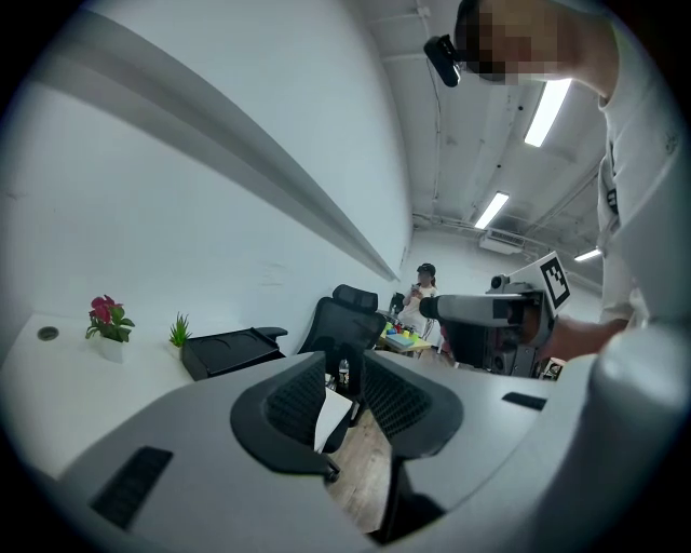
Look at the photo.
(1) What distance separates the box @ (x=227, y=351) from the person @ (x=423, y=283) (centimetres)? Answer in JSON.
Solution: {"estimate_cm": 178.3}
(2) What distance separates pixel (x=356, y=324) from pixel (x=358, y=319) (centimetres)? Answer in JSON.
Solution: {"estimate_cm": 4.3}
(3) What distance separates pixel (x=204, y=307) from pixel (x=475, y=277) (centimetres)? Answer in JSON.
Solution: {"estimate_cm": 508.9}
